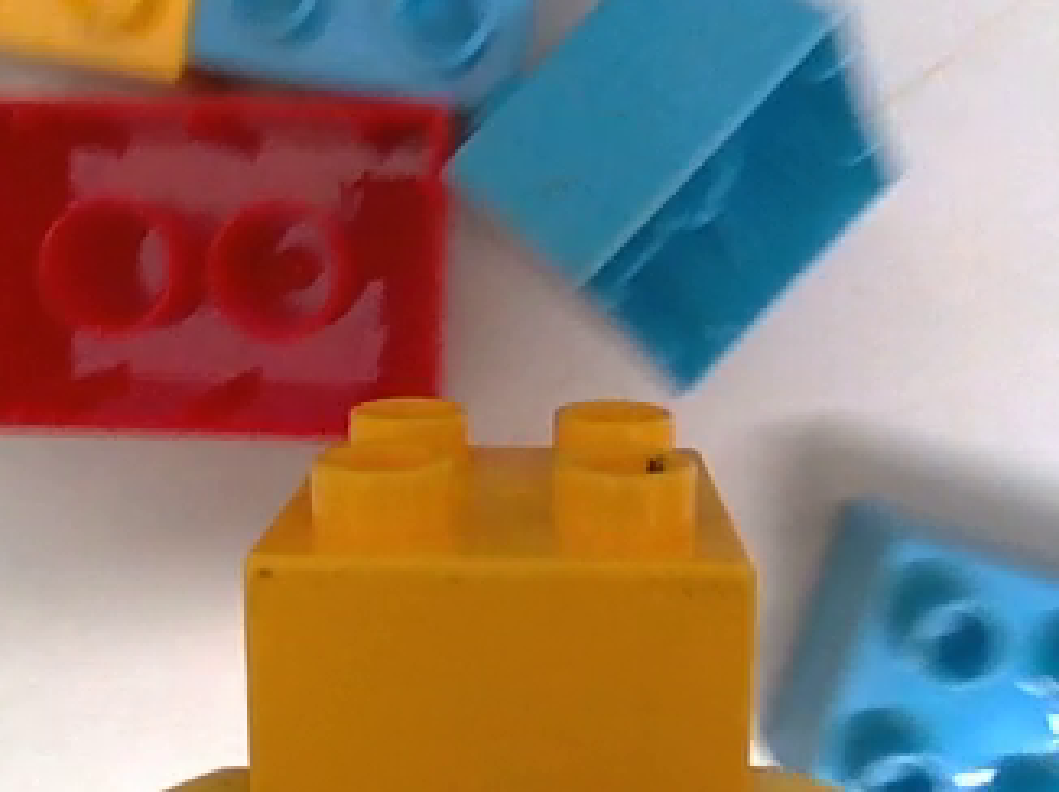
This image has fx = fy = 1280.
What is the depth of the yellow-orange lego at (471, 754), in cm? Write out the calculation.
Physical span ≈ 3.0 cm
Edge pixels: (251, 751), (745, 759)
Span in the image = sqrt((745 - 251)^2 + (759 - 751)^2) = 494 px
Distance = focal length * physical span / span in the image = 1280 * 3.0 / 494 = 7.8 cm
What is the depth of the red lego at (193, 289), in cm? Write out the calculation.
Physical span ≈ 3.2 cm
Edge pixels: (193, 95), (193, 430)
Span in the image = 430 - 95 = 335 px
Distance = focal length * physical span / span in the image = 1280 * 3.2 / 335 = 12.2 cm
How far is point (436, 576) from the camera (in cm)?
7.7
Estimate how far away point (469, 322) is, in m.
0.143
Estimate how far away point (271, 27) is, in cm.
11.8
